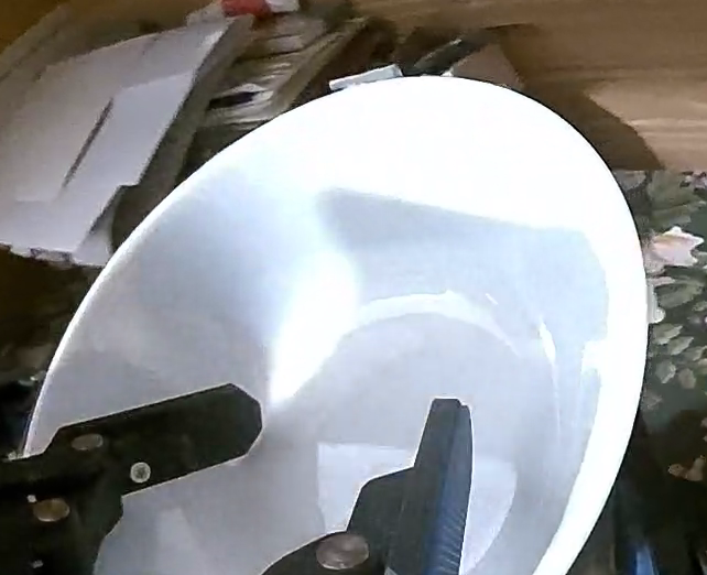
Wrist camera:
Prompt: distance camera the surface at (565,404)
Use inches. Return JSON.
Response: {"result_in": 5.1}

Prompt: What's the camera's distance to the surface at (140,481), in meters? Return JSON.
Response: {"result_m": 0.145}

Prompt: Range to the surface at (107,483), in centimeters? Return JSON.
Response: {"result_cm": 13.2}

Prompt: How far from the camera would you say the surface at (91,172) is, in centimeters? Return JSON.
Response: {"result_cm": 32.3}

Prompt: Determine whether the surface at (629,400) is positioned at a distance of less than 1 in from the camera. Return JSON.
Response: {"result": false}

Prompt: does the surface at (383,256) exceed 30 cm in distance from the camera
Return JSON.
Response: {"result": false}

